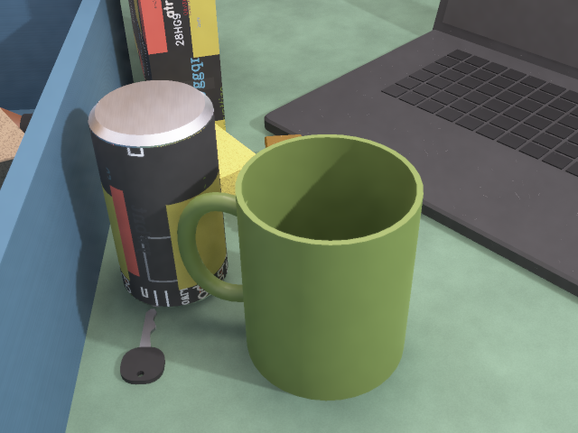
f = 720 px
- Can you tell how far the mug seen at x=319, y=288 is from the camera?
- 326 mm.
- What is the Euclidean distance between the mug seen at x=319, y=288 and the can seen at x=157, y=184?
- 105 mm.
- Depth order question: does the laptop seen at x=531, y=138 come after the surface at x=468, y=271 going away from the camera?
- Yes.
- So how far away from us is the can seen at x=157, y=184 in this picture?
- 369 mm.
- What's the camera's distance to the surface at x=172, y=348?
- 406 mm.
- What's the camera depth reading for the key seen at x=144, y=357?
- 397 mm.
